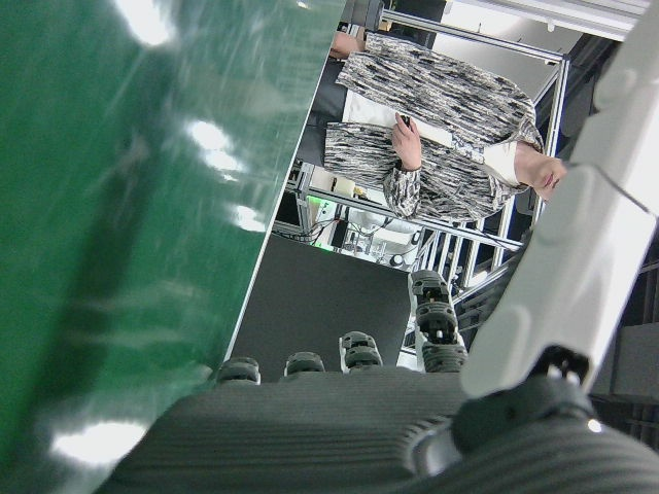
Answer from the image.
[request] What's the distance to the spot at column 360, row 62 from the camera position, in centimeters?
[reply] Somewhere near 150.8 centimeters.
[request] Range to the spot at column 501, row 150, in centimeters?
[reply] About 149.2 centimeters.
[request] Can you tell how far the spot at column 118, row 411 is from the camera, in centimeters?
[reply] It's roughly 14.9 centimeters from the lens.
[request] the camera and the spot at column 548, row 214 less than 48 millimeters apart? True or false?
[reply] false
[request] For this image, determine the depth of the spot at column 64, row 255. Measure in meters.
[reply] I'd say 0.099 meters.
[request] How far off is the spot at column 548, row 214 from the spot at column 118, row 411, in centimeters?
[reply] Straight line: 13.5 centimeters.
